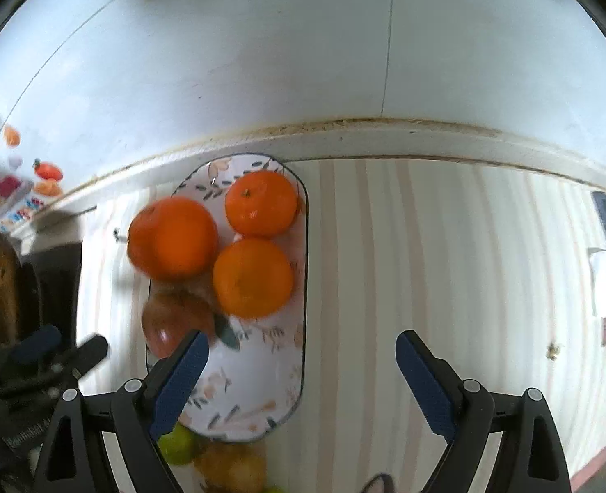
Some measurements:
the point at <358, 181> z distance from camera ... 9.8 inches
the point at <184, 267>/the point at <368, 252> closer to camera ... the point at <184, 267>
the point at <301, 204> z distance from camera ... 8.7 inches
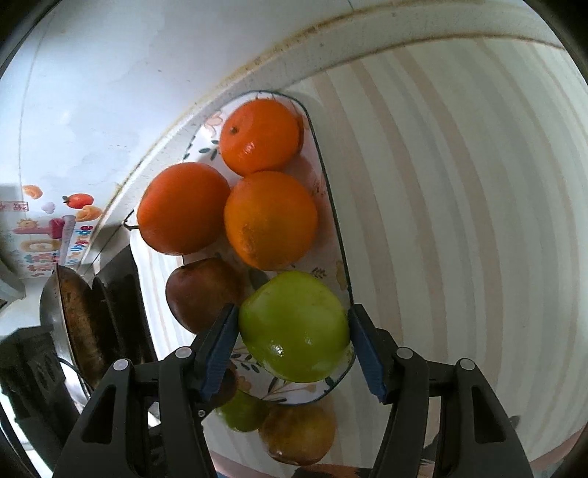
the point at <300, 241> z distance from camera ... 5.2 inches
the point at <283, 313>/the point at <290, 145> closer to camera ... the point at <283, 313>
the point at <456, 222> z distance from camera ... 4.9 inches
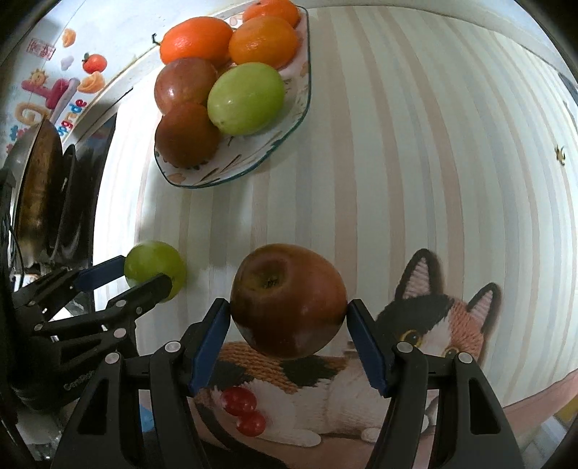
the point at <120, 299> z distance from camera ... 4.1 inches
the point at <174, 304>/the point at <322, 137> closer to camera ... the point at <322, 137>
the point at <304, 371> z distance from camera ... 5.9 inches
